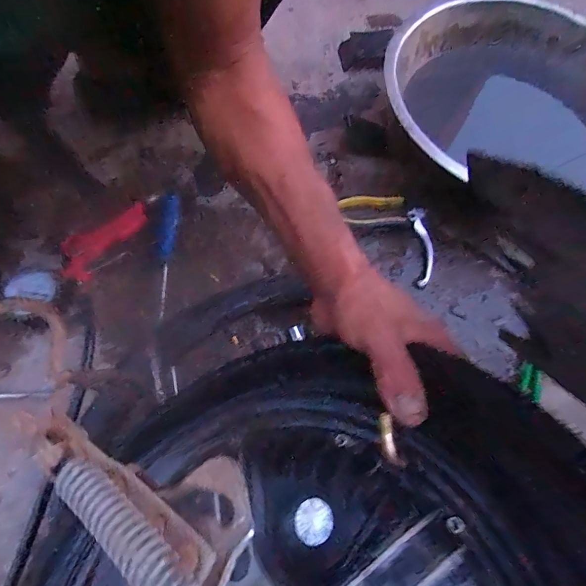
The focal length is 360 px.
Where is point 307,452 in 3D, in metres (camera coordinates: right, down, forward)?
(0.009, 0.101, 0.230)

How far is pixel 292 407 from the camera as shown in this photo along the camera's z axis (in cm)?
25.2

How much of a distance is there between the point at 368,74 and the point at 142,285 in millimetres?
481

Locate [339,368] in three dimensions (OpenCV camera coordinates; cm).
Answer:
(3.3, 5.3, 25.4)

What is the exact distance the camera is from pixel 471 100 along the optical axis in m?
0.801

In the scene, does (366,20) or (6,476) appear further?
(366,20)

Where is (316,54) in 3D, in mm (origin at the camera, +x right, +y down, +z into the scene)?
(43, -432, 643)

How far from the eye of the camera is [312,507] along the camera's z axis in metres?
0.186

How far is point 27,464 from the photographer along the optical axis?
1.336 ft

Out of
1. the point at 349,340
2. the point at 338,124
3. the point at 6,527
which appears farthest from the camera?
the point at 338,124

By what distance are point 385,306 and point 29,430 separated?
42.9cm

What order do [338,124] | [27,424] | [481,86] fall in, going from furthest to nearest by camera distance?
[481,86] > [338,124] > [27,424]

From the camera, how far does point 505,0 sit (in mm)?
702

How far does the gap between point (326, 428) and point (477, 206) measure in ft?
0.990

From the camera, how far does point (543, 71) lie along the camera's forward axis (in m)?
0.597

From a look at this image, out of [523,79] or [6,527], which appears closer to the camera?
[6,527]

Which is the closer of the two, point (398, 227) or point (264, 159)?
point (264, 159)

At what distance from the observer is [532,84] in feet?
2.031

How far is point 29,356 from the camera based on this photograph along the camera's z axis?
438 mm

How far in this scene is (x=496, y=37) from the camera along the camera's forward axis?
0.714m

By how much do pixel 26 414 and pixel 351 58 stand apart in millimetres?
703

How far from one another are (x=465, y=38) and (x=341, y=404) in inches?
37.24

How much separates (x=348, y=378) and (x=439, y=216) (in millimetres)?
302
